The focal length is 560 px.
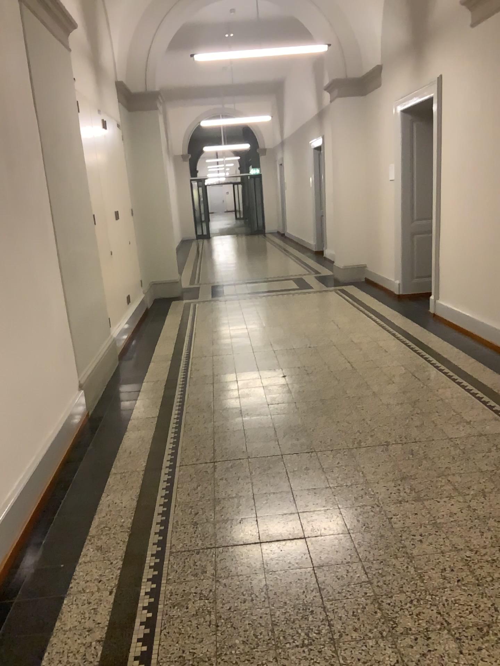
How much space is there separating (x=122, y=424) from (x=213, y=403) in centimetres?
67

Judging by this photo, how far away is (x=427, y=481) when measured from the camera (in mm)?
2809

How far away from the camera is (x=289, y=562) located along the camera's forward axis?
2.29m

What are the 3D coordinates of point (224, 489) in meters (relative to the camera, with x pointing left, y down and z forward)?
(0.13, 0.85, 2.90)

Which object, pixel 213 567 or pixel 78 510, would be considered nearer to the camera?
pixel 213 567

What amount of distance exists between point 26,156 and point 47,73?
1121 mm

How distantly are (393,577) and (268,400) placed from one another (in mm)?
1970

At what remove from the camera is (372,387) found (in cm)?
415

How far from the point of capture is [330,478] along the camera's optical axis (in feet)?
9.59

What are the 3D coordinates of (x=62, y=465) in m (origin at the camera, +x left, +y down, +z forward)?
(1.08, 0.81, 3.22)

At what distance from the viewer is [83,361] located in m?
4.25

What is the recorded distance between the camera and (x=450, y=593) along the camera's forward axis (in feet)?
6.75

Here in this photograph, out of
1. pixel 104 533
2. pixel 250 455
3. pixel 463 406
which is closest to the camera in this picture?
pixel 104 533

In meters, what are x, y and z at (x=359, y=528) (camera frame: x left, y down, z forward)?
(-0.49, 0.91, 2.48)

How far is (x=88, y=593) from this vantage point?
220cm

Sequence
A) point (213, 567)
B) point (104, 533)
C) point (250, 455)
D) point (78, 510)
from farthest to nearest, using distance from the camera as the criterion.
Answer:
point (250, 455)
point (78, 510)
point (104, 533)
point (213, 567)

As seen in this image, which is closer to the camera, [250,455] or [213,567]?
[213,567]

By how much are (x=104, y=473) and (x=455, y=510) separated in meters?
1.87

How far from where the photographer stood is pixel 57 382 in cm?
343

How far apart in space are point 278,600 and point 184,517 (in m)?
0.73

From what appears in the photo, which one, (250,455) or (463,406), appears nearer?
(250,455)

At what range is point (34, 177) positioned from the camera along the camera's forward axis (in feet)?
10.5

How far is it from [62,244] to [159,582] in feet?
8.15
